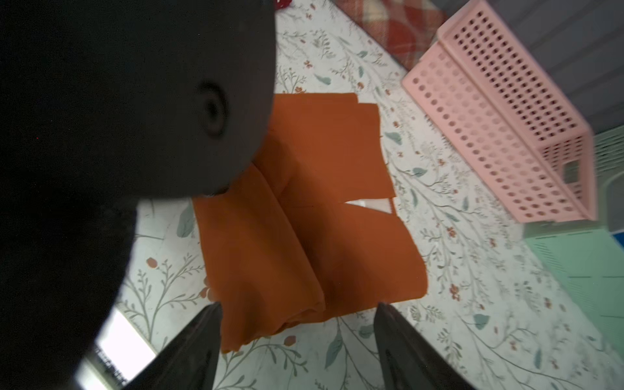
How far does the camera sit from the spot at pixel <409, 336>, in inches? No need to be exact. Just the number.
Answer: 3
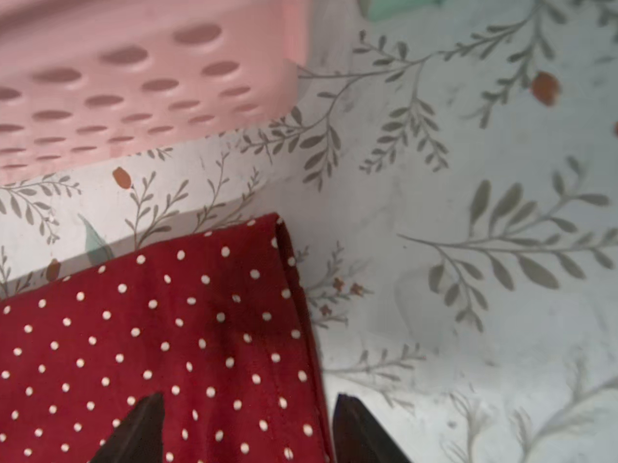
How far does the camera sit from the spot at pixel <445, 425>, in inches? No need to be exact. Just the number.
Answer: 5
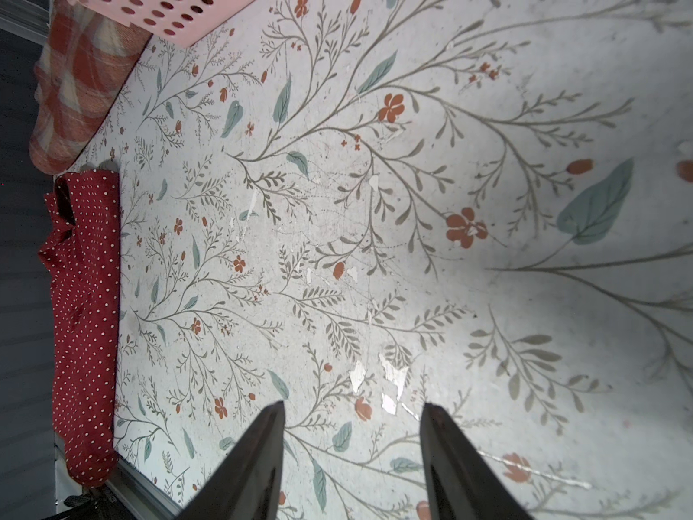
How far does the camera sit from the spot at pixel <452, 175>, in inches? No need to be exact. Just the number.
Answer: 6
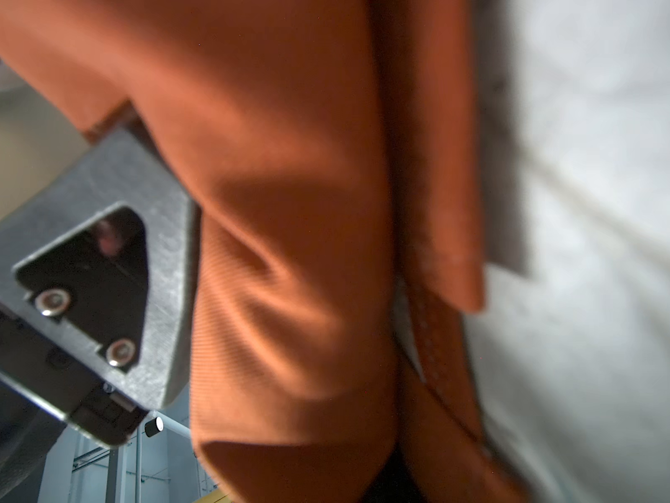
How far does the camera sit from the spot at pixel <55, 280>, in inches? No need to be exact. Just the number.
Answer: 3
